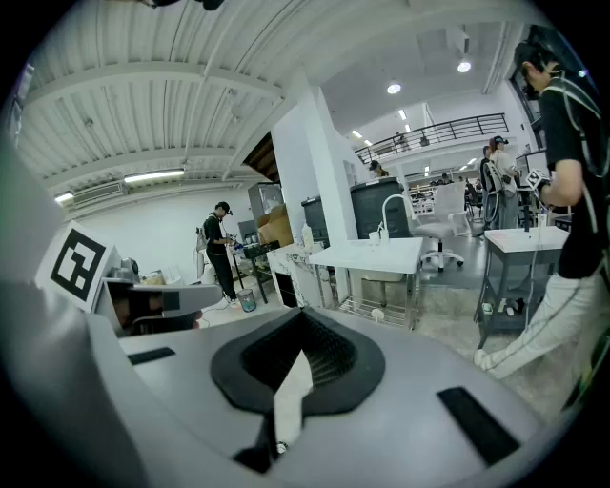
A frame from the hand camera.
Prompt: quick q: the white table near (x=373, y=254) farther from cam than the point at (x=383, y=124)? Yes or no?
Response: No

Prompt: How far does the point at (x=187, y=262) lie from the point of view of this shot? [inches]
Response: Looking through the camera, the point at (x=187, y=262) is about 123.0 inches away.

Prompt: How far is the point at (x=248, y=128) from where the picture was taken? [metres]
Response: Seen from the camera, the point at (x=248, y=128) lies at a depth of 2.004 metres.

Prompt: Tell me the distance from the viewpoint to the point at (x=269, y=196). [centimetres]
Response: The camera sees the point at (x=269, y=196) at a depth of 288.1 centimetres.

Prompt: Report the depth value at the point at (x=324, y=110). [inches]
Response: Relative to the camera, the point at (x=324, y=110) sits at a depth of 49.3 inches.

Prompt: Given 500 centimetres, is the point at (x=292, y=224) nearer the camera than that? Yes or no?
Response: Yes

